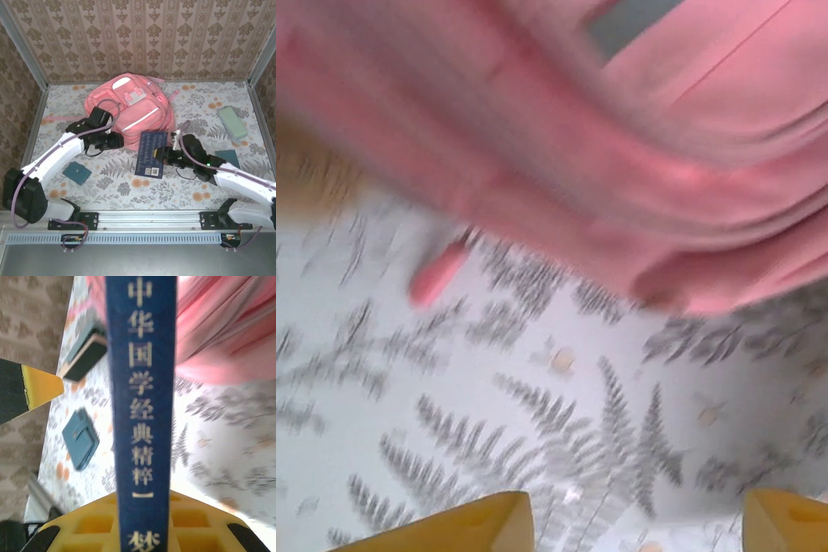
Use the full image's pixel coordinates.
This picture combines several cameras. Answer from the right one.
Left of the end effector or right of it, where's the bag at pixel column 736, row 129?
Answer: right
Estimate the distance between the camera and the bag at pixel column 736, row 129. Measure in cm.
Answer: ~14.7 centimeters
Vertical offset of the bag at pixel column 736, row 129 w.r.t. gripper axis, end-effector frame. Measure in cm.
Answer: up 5.5 centimeters
